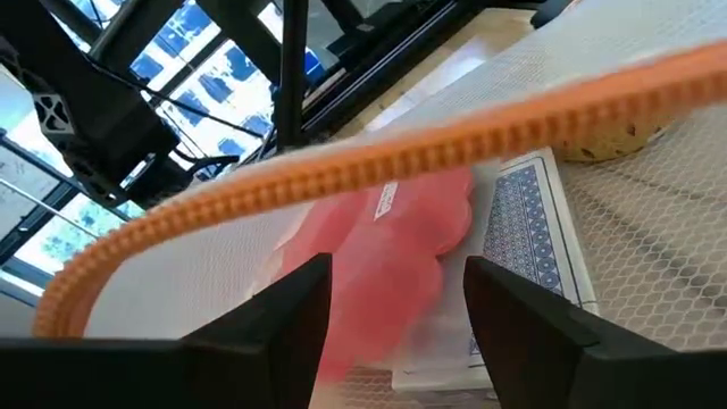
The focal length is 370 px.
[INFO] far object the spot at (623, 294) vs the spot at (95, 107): The spot at (95, 107)
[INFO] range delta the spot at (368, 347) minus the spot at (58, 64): -15.8 cm
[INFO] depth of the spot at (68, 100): 28.9 cm
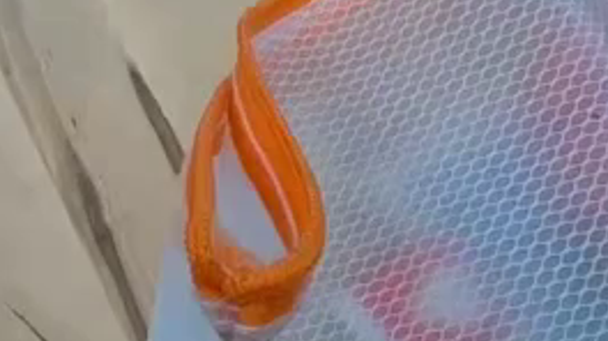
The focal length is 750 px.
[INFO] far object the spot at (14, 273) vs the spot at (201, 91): The spot at (201, 91)
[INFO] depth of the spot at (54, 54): 26.1 cm
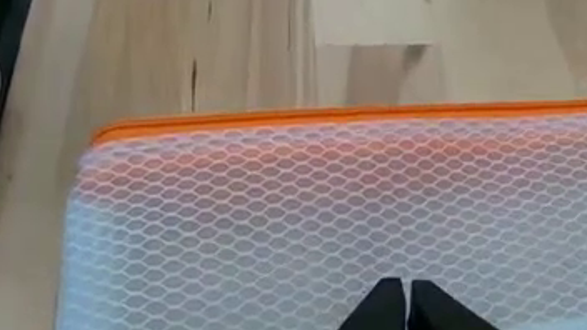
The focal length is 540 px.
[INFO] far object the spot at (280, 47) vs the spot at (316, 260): The spot at (280, 47)
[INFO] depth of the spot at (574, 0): 19.4 cm
